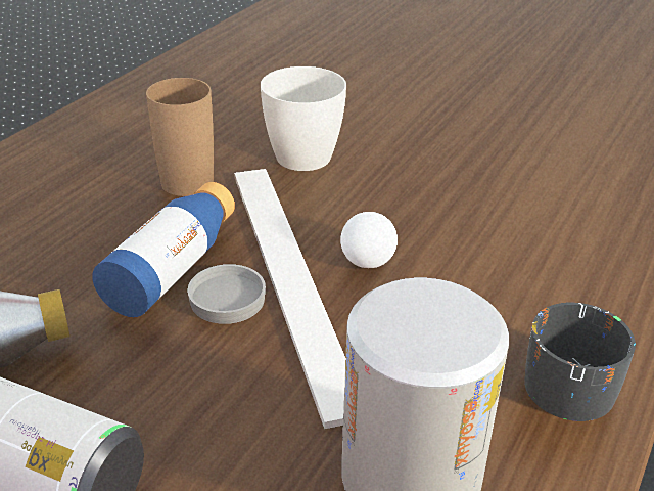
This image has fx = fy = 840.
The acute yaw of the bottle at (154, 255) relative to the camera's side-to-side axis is 65 deg.
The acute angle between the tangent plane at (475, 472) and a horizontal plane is 89 deg.
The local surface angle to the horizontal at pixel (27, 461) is 46 deg.
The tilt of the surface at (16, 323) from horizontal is 55 deg.
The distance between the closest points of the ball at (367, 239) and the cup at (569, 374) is 12.1 cm.
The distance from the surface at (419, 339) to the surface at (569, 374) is 13.1 cm.
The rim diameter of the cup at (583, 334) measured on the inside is 5.3 cm.
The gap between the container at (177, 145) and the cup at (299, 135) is 4.5 cm.
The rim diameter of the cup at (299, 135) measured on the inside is 6.8 cm.
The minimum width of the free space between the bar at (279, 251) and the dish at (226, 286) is 0.8 cm.
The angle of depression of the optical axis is 36 deg.
